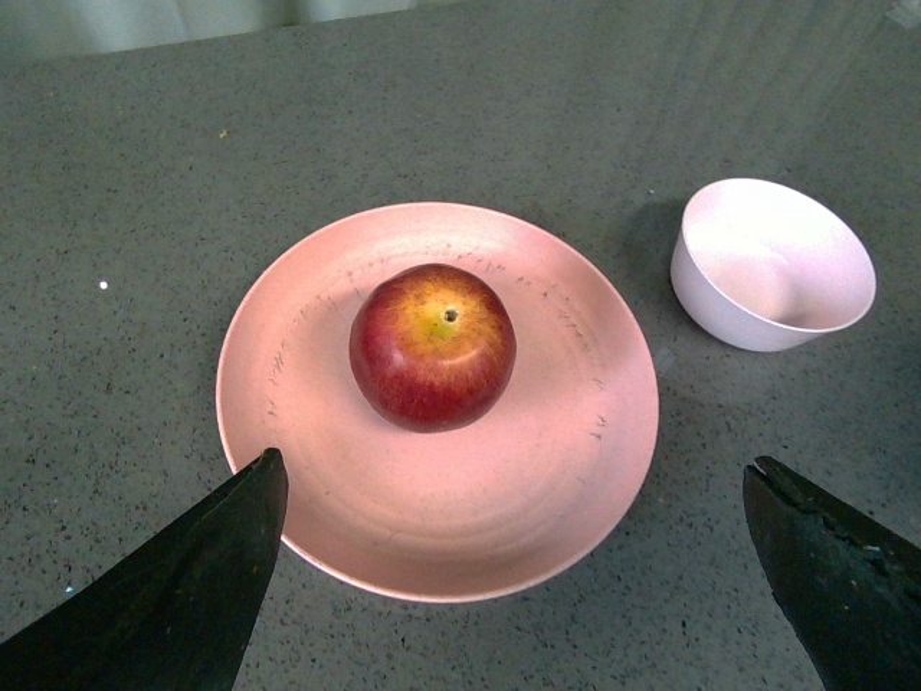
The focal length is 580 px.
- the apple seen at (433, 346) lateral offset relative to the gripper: 0.8 inches to the left
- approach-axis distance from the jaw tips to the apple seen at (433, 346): 5.3 inches
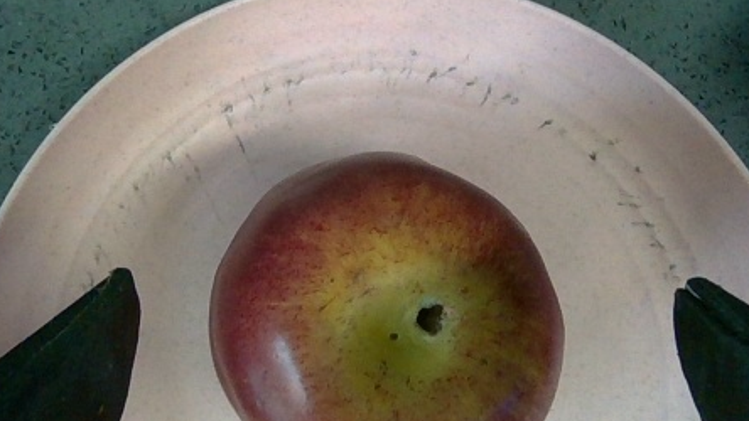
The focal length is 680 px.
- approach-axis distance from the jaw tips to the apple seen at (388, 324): 0.6 inches
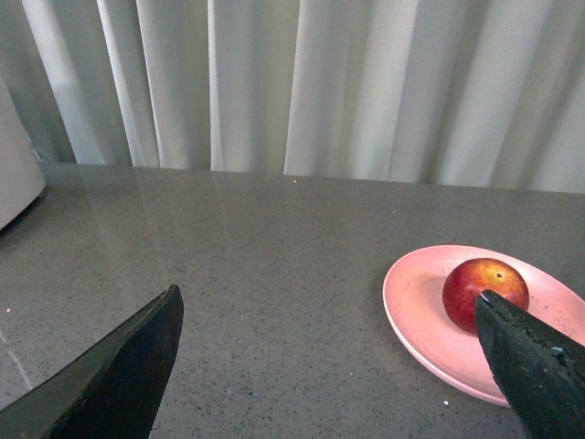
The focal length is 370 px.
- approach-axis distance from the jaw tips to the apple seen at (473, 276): 8.3 inches
